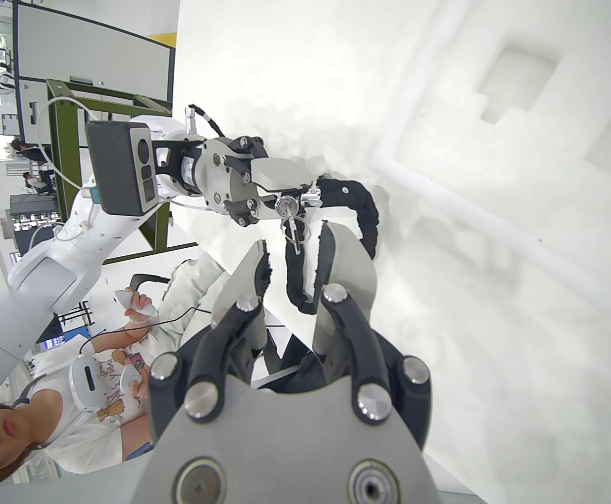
Out of the spot at pixel (58, 151) and the spot at pixel (527, 209), closest to the camera is the spot at pixel (527, 209).
Out of the spot at pixel (185, 280) and the white foam tray at (476, 190), closest to the camera is the white foam tray at (476, 190).
Out of the spot at pixel (160, 132) and the spot at pixel (477, 27), closest to the camera is the spot at pixel (477, 27).
Out of the spot at pixel (196, 354) and the spot at pixel (500, 180), closest to the camera is the spot at pixel (196, 354).
The Euclidean distance from the white foam tray at (476, 190) to the chrome lock cylinder at (287, 205) measures fifteen centimetres.
In the real scene, the spot at pixel (527, 209) and the spot at pixel (477, 27) are separated by fourteen centimetres, point to point.
The chrome lock cylinder at (287, 205) sits nineteen centimetres from the camera.
